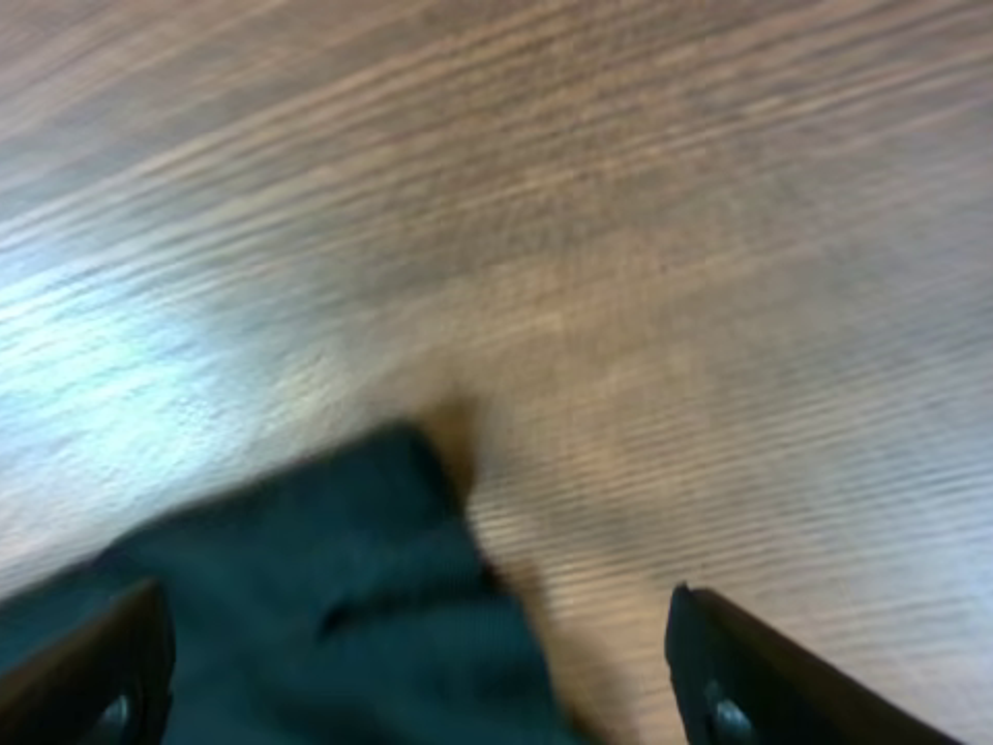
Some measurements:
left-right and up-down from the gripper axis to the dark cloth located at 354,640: Left 0.018 m and down 0.045 m
